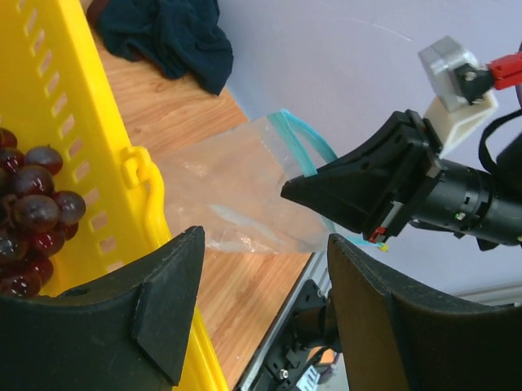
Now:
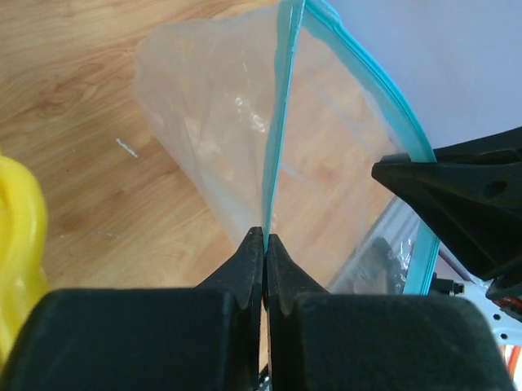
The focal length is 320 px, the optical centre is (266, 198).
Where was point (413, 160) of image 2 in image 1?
moved
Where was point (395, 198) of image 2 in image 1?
[316, 248]
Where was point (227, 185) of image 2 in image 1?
hidden
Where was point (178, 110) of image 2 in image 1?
hidden
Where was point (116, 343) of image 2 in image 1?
on the gripper
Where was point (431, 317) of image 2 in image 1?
on the gripper
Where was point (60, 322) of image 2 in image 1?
on the gripper
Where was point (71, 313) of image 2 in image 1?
on the gripper
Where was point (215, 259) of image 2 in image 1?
hidden
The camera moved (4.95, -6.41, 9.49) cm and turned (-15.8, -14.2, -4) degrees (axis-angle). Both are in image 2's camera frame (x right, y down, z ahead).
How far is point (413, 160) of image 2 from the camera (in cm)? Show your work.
Match in image 1: it moved, so can't triangulate
Depth ≈ 16.5 cm
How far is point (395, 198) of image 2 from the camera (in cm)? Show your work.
Match in image 1: (316, 248)
Lens distortion: small
With the camera's turn undone = (316, 248) rotated by (15.8, 14.2, 4) degrees = (401, 166)
Shift in y = 166 - 198 = -32 px
Pixels from centre = 166 - 198 = -32 px
Depth = (focal length × move down - pixels from centre × move ahead) / shift = (320 × (-6.41) - (-32) × 9.49) / (-32) = (-2051.2 - (-303.68)) / (-32) = -1747.52 / (-32) = 54.6 cm
